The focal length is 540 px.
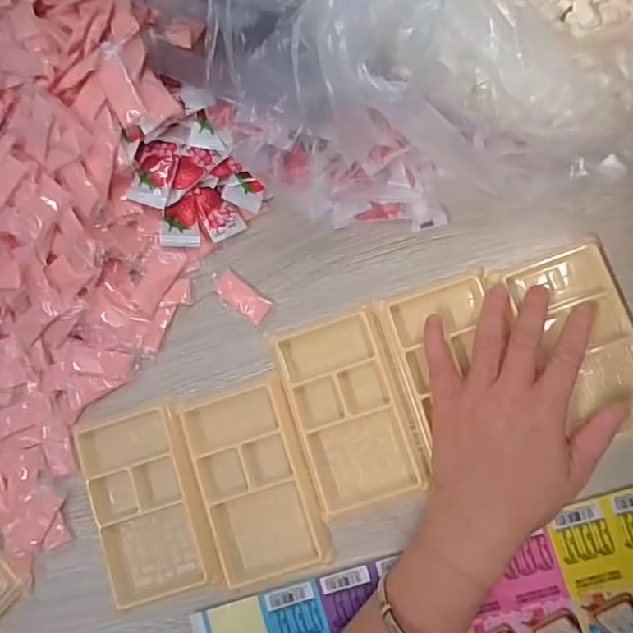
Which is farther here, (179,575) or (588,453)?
(179,575)

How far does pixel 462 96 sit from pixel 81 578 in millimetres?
414

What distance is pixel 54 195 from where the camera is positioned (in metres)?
0.372

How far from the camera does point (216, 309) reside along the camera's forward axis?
404 millimetres

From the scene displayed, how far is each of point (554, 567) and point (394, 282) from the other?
220 mm

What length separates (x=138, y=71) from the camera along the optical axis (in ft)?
1.203

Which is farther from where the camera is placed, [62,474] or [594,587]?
[62,474]

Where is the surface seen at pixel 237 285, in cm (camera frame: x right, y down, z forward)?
(-5.8, -2.3, 40.2)

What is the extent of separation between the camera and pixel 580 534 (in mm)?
357

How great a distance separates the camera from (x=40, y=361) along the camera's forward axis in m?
0.403

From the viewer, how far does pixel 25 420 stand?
0.403 meters

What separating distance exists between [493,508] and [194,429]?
208 mm

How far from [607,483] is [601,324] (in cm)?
10.7

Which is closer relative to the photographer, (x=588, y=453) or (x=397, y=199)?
(x=588, y=453)

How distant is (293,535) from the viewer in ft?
1.284

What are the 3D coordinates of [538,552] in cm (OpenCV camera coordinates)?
(14.8, 15.8, 36.0)

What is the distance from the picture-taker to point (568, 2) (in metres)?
0.388

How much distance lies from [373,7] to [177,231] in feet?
0.673

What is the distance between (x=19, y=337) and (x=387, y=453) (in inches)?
11.00

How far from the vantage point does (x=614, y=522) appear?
35.4 centimetres

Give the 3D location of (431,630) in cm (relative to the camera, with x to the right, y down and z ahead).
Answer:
(6.7, 18.3, 31.5)
